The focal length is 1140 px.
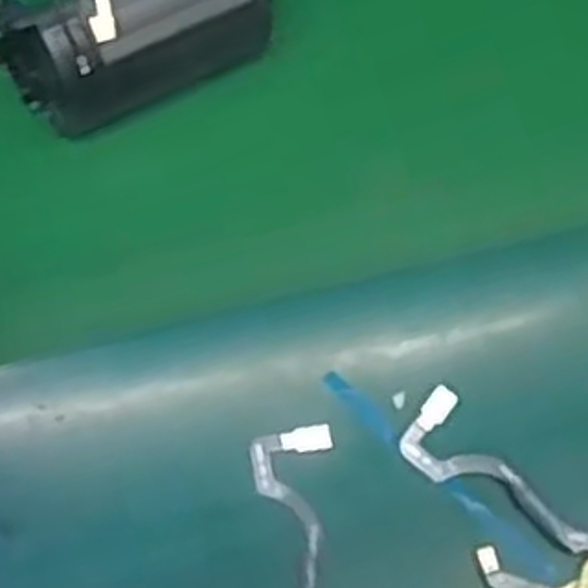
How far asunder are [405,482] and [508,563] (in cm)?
2.6

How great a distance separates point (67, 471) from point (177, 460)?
24 millimetres

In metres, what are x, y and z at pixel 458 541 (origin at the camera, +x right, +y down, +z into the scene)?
(0.034, 0.051, 0.250)

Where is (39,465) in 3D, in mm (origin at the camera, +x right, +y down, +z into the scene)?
(-55, 36, 247)

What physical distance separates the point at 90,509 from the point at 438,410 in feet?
0.26

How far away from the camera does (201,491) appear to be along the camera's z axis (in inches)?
9.81

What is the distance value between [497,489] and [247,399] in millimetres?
56

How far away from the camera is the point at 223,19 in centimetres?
28.7

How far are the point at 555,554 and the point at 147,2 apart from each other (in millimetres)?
156

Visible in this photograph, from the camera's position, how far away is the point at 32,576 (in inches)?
9.39

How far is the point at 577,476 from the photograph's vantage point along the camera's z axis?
0.26 metres

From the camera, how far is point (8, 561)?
23.9 centimetres

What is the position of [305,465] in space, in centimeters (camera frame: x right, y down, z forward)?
(0.2, 3.6, 25.3)

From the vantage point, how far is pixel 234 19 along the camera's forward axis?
289 millimetres

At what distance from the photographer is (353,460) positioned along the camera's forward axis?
254 mm

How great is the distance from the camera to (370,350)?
0.868 ft

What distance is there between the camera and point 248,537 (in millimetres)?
246

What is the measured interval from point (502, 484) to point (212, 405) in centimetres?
6.4
